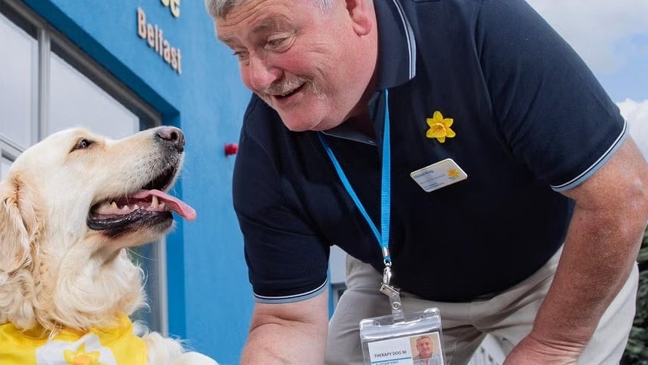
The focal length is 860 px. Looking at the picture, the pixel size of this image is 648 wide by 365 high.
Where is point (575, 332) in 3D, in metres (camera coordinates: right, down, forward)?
(0.68, 0.40, 2.28)

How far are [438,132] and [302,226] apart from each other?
529 millimetres

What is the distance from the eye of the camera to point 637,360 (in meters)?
22.1

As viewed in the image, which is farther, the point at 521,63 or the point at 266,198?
the point at 266,198

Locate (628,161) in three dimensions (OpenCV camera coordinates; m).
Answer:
(0.77, -0.05, 2.15)

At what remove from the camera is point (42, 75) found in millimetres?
4964

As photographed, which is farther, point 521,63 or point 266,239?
point 266,239

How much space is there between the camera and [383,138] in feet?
7.67

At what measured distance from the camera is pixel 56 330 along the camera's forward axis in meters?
2.44

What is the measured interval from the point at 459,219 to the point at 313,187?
438mm

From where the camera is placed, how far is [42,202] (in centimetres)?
264

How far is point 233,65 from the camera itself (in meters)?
7.61

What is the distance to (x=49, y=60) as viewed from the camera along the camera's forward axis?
199 inches

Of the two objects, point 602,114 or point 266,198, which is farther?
point 266,198

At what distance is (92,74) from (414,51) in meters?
3.60

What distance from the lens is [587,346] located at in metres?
2.41

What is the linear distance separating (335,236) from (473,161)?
1.75 ft

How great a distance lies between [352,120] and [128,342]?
2.93 ft

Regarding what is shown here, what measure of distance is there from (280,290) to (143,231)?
1.47ft

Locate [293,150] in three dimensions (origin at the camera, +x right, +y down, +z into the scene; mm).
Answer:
(-88, -92, 2510)

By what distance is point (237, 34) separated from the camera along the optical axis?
7.28 feet
